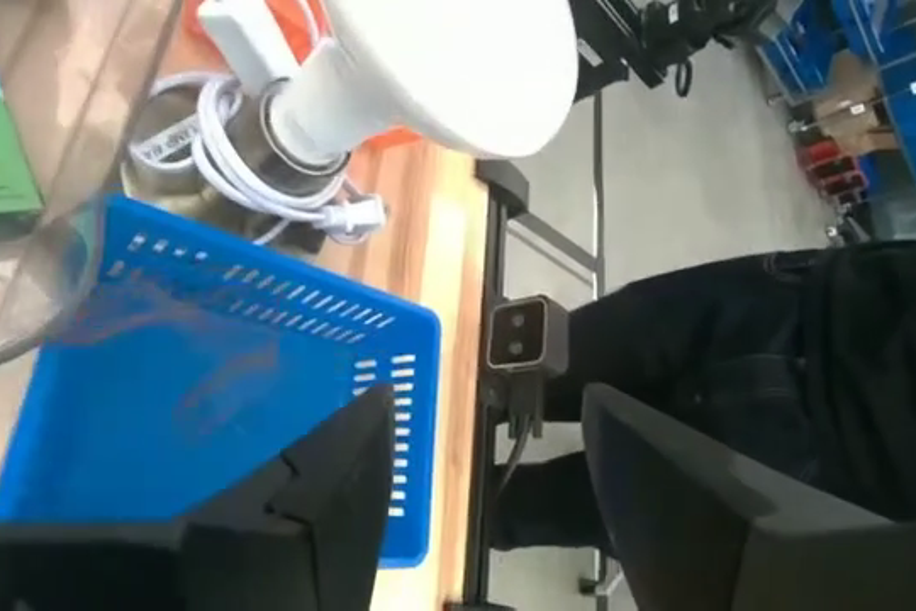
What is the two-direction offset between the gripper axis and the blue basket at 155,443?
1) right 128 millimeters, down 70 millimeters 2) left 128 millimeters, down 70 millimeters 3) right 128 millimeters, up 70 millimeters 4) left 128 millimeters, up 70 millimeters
2
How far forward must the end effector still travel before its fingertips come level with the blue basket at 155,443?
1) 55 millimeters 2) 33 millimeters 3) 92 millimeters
3
